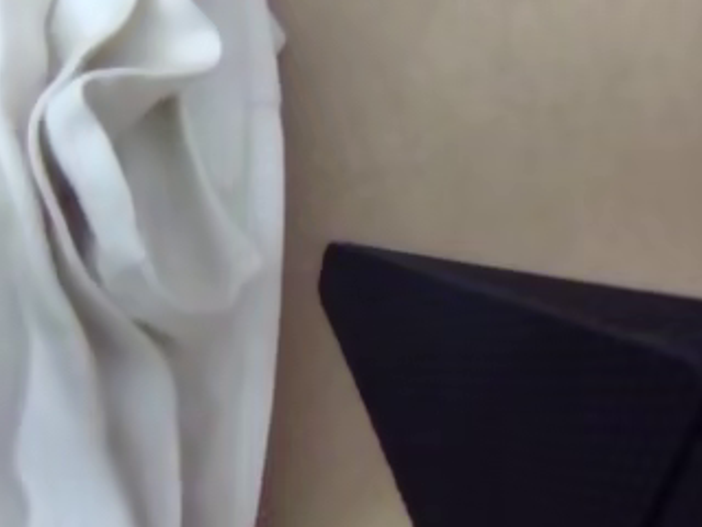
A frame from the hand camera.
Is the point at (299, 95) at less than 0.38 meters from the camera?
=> Yes
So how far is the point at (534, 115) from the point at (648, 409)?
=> 0.163 meters
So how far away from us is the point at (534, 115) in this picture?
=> 0.212 meters
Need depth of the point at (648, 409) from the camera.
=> 0.060 meters
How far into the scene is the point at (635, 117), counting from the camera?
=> 0.218 meters
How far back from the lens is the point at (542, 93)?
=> 0.213 meters
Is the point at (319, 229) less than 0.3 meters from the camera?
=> Yes
